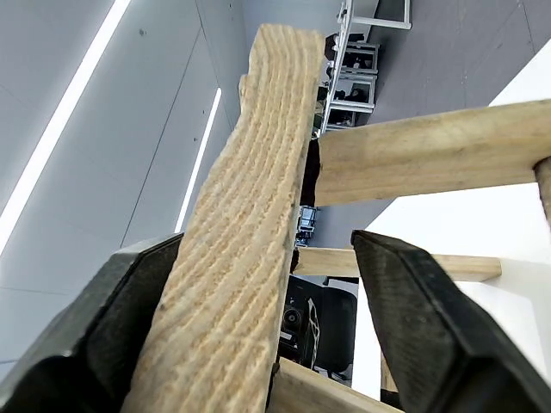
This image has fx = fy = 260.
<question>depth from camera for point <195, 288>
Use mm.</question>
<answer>About 65mm.</answer>
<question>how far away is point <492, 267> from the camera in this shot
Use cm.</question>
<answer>About 26.8cm.</answer>
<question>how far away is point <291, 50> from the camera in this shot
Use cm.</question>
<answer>Somewhere near 9.2cm.</answer>
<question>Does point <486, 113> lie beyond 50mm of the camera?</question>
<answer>Yes.</answer>
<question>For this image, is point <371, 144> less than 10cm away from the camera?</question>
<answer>Yes.</answer>
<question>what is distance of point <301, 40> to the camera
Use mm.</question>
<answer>Somewhere near 94mm.</answer>
